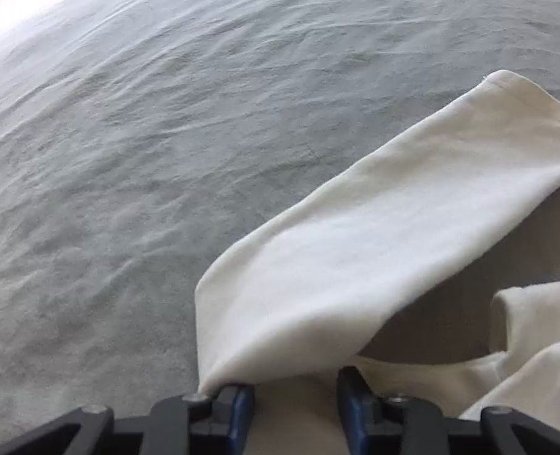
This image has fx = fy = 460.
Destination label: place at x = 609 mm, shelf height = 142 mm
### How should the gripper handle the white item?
It should pinch a loose fold of the material gently and lift slowly to avoid dragging the cloth beneath.

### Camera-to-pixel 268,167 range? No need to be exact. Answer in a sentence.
Seen from the camera, pixel 268,167 lies at a depth of 25 centimetres.

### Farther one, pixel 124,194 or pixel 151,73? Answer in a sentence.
Given pixel 124,194 and pixel 151,73, the farther one from the lens is pixel 151,73.

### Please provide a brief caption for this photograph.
White garment on wrinkled grey fabric

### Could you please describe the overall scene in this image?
A soft white fabric item, which appears to be a garment, lies on a wrinkled grey fabric surface. The dark fingers of a gripper are visible along the bottom edge, close to the white material. A bright area appears in the upper left corner.

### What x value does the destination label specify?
609 mm

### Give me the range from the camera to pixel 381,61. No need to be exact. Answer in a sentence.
The distance from the camera to pixel 381,61 is 31 centimetres.

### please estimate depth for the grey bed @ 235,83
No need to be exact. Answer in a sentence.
The grey bed @ 235,83 lies at roughly 33 centimetres from the camera.

